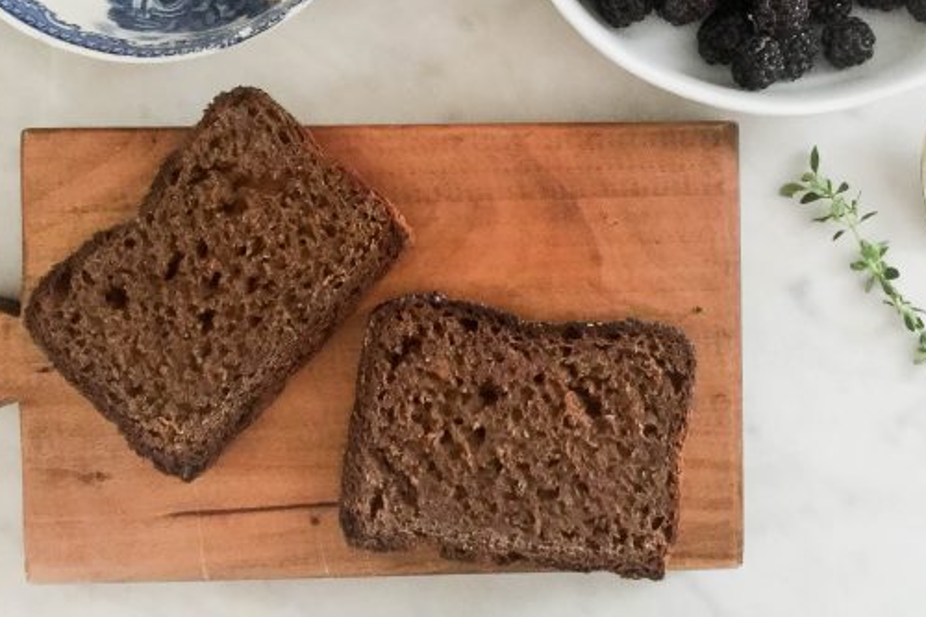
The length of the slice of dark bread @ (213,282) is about 103 millimeters.
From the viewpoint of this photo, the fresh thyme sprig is 577 millimeters away.
